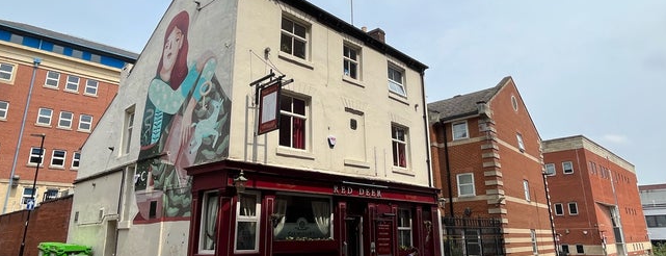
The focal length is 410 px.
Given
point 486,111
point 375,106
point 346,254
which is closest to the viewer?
point 346,254

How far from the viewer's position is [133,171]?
592 inches

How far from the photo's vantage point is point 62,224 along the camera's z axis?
19170mm

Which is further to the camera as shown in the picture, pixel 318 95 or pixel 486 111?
pixel 486 111

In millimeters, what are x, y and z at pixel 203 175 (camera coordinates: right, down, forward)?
(-3506, 1276, 11049)

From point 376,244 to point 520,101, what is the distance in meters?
20.9

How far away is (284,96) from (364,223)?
16.7 ft

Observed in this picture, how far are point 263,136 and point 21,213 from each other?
21.8 m

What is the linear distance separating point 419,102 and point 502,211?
8438 mm

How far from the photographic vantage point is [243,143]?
11.0 m

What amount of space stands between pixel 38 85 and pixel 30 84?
65 cm

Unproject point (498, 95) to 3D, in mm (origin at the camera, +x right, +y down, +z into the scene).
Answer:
(10672, -2117, 25940)

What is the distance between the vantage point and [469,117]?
2447 cm

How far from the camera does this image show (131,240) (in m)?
13.7

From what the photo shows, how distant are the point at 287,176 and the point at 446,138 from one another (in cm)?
1642

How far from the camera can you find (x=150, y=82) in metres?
15.7

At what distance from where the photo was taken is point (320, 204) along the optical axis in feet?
41.9

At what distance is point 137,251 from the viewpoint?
13.2 meters

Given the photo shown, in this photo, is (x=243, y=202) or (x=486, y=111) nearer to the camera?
(x=243, y=202)

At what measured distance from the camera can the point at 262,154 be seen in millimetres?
11434

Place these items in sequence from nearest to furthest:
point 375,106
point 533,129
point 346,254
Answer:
point 346,254 → point 375,106 → point 533,129

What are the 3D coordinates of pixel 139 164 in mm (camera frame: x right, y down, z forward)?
(-6866, 1309, 14590)

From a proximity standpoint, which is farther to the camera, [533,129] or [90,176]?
[533,129]
